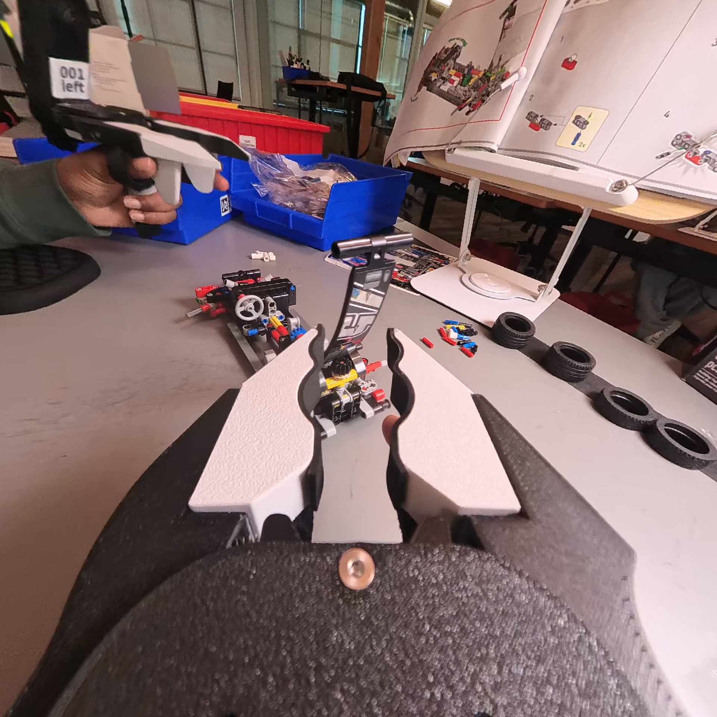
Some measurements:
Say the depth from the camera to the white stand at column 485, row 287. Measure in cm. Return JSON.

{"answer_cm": 44.3}

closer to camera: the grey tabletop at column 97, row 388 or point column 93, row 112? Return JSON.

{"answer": "grey tabletop at column 97, row 388"}

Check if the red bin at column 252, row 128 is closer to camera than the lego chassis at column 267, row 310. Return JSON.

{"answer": false}

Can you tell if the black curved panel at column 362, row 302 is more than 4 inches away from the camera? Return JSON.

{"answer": true}

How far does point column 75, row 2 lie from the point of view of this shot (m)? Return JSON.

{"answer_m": 0.249}

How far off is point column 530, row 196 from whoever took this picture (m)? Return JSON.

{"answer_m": 1.449}

